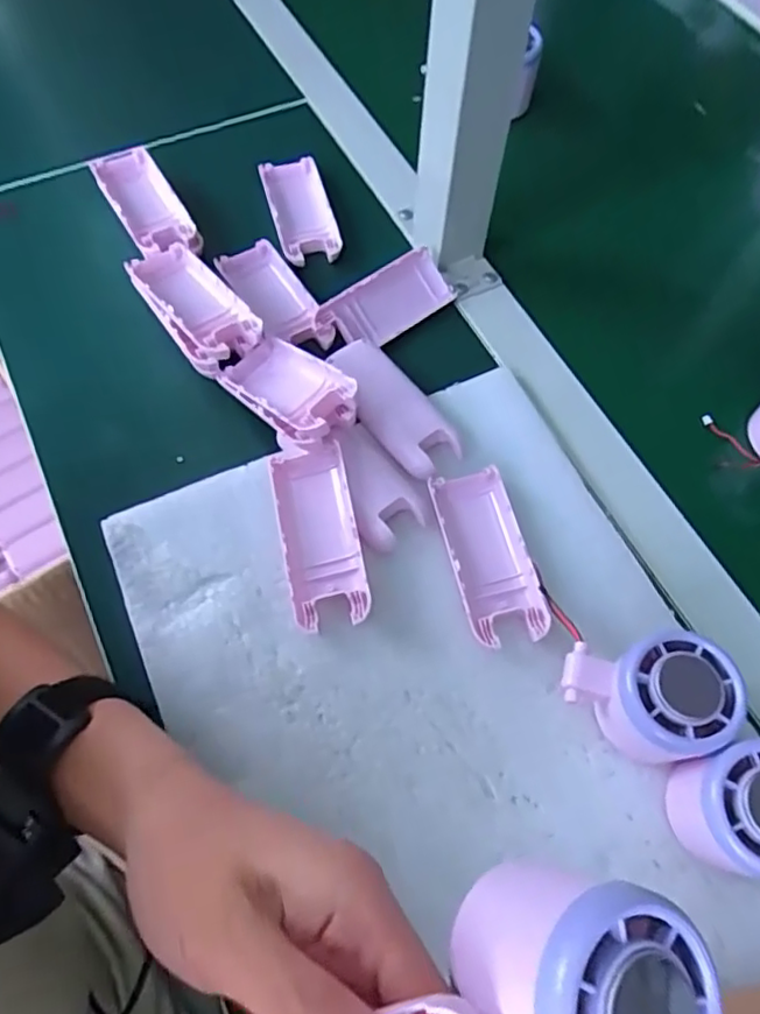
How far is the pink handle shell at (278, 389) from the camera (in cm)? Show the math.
Edge pixels: (243, 357), (352, 422)
Real size ~ 7.7 cm
Apparent size = sqrt((352 - 243)**2 + (422 - 357)**2) = 127 px
Focal length ~ 690 px
Distance from the camera = focal length * real size / apparent size = 690 * 7.7 / 127 = 41.8 cm
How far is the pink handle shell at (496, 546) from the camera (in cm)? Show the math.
Edge pixels: (479, 471), (535, 641)
Real size ~ 10.1 cm
Apparent size = sqrt((535 - 479)**2 + (641 - 471)**2) = 179 px
Distance from the camera = focal length * real size / apparent size = 690 * 10.1 / 179 = 38.9 cm
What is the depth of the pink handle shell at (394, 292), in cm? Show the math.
Edge pixels: (321, 322), (431, 255)
Real size ~ 8.9 cm
Apparent size = sqrt((431 - 321)**2 + (322 - 255)**2) = 129 px
Distance from the camera = focal length * real size / apparent size = 690 * 8.9 / 129 = 47.6 cm
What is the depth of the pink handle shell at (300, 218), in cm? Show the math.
Edge pixels: (299, 159), (330, 263)
Real size ~ 8.2 cm
Apparent size = sqrt((330 - 299)**2 + (263 - 159)**2) = 109 px
Distance from the camera = focal length * real size / apparent size = 690 * 8.2 / 109 = 51.9 cm
